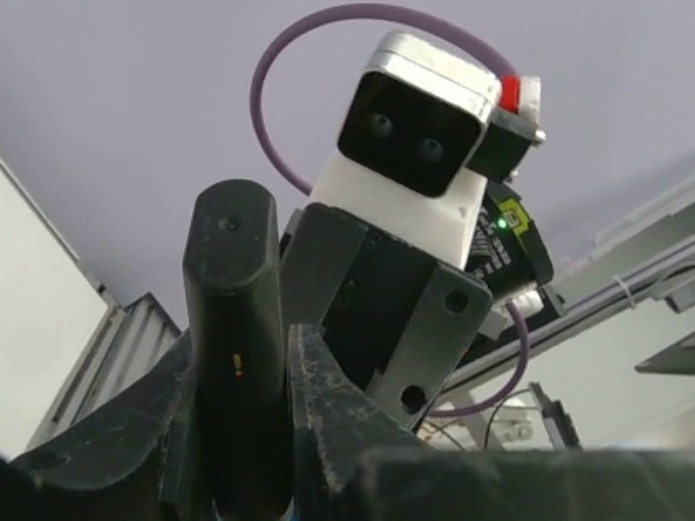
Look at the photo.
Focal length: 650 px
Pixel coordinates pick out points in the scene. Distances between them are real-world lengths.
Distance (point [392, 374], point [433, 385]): 13 mm.
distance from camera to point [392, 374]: 196 mm.
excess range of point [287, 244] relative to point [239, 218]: 107 mm.
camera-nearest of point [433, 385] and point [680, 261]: Point [433, 385].
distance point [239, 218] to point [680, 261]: 785 mm.
